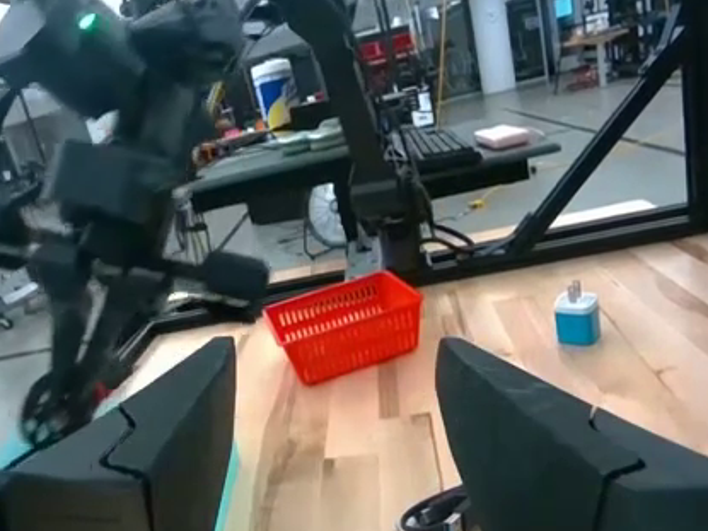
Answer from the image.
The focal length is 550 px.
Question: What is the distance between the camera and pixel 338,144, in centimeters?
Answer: 107.3

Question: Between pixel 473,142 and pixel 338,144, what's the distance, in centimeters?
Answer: 27.3

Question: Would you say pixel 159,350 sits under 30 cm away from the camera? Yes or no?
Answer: no

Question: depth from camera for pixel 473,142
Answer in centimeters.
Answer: 113.4

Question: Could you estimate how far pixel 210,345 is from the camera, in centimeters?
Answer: 9.8

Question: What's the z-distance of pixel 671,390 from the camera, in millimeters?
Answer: 456

